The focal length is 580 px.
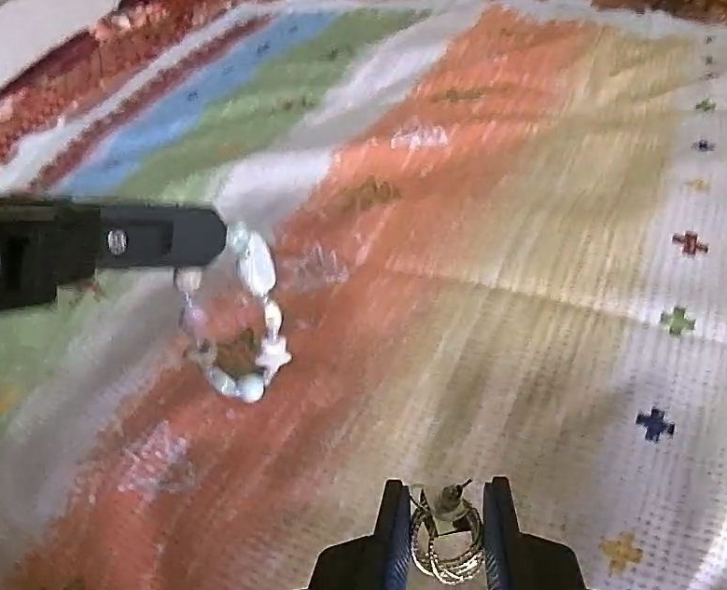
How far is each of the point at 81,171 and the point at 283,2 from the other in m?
0.405

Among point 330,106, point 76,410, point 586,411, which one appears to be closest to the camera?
point 586,411

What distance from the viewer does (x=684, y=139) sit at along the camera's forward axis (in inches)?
13.33

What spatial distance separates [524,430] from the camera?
0.713 ft

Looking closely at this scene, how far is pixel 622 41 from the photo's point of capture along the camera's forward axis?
0.465 metres

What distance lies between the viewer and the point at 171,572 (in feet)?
0.669

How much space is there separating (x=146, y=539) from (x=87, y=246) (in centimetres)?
15.3

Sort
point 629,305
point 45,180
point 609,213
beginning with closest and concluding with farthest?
point 629,305 → point 609,213 → point 45,180

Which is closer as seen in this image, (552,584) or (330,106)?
(552,584)

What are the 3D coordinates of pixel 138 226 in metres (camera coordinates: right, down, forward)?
(-0.059, -0.019, 0.142)

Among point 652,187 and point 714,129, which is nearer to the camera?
point 652,187

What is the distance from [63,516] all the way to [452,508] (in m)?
0.202

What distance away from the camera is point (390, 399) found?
0.243 m

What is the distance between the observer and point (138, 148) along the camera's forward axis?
1.596 ft

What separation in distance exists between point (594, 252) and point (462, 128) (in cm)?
15.9

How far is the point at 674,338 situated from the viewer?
0.228 meters

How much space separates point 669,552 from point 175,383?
9.10 inches

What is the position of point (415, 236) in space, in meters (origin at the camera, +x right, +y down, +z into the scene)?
(0.028, -0.033, 0.316)

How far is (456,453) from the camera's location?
0.714 feet

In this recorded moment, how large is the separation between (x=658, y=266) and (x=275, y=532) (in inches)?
8.55

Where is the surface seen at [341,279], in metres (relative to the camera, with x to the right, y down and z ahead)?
(-0.012, -0.009, 0.306)

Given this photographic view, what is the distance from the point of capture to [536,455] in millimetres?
208

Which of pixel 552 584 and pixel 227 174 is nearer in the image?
pixel 552 584
